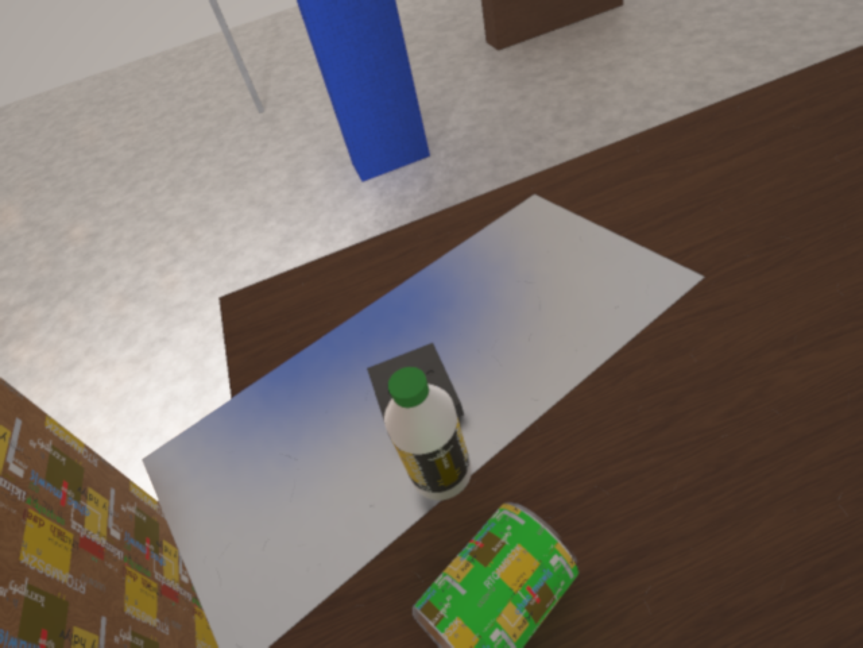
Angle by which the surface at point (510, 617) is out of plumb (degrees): 46 degrees
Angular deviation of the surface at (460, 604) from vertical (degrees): 86 degrees
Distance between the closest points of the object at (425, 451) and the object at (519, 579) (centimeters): 5.3 centimeters
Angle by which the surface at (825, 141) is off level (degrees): 0 degrees
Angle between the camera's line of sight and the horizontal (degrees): 46 degrees
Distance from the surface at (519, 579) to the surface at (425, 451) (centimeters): 11.7 centimeters
